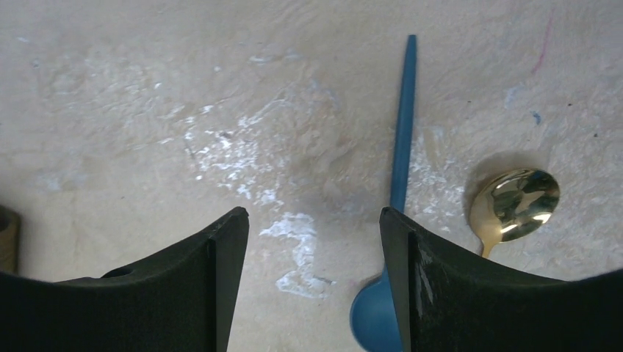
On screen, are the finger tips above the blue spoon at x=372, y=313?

Yes.

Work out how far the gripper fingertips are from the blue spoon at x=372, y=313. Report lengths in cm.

Around 8 cm to the blue spoon at x=372, y=313.

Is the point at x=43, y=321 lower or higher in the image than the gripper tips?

In the image, the point at x=43, y=321 appears lower than the gripper tips.

